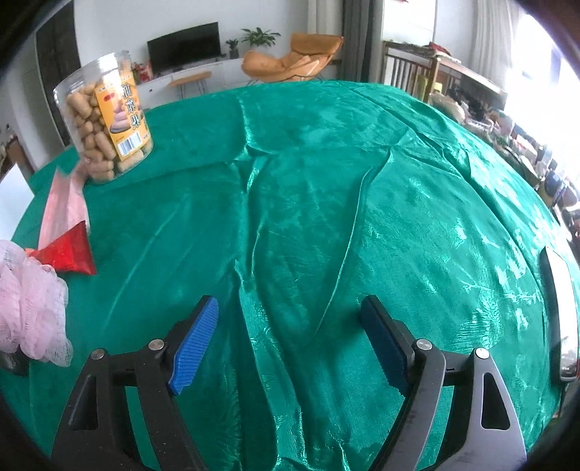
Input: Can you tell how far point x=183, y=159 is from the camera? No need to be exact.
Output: 22 centimetres
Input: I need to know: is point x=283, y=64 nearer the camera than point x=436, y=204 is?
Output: no
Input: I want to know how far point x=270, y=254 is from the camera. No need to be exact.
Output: 14 centimetres
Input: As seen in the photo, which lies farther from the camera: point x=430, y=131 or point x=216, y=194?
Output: point x=430, y=131
